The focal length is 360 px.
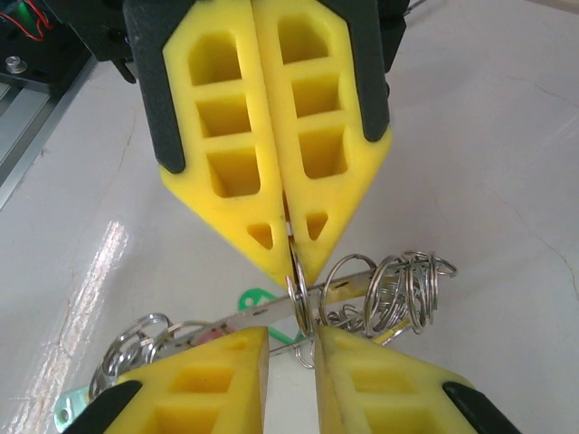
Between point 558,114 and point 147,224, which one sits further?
point 558,114

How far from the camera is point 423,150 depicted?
0.312 metres

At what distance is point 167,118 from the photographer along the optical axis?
7.4 cm

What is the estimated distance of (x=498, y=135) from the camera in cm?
33.9

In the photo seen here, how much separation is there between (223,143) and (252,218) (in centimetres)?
1.7

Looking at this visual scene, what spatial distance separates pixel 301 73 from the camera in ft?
0.246

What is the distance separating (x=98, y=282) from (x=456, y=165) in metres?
0.292

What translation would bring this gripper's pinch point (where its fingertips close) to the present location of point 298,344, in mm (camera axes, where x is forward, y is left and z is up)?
(121, -5, -44)

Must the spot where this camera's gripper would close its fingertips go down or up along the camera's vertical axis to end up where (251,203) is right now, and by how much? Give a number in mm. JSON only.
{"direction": "up", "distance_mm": 36}

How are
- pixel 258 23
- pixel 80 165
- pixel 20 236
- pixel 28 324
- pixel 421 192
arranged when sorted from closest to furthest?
1. pixel 258 23
2. pixel 28 324
3. pixel 20 236
4. pixel 80 165
5. pixel 421 192

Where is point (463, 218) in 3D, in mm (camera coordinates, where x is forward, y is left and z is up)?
(284, -141, -1)

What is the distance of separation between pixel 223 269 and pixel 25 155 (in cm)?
16.3

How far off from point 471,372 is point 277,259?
0.211 meters

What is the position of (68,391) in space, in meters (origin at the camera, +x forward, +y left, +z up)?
(0.183, 0.114, -0.091)

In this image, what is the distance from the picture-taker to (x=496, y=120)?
1.145 feet

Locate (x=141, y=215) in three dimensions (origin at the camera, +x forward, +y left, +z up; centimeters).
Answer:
(23.9, 9.9, 0.1)

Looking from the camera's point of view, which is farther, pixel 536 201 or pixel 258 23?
pixel 536 201

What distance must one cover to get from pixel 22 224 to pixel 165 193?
89 millimetres

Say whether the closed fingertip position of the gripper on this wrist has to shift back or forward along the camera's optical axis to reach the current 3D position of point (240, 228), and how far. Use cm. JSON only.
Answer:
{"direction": "back", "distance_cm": 1.8}

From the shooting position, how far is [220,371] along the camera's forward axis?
72 millimetres

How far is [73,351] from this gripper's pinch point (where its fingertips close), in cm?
16.1

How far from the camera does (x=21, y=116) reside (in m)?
0.262

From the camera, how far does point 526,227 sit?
0.290m

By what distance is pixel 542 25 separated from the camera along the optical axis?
456 millimetres

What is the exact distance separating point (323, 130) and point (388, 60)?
0.220 ft

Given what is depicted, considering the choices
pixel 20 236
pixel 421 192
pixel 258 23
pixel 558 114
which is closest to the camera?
pixel 258 23

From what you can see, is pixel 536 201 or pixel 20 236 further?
pixel 536 201
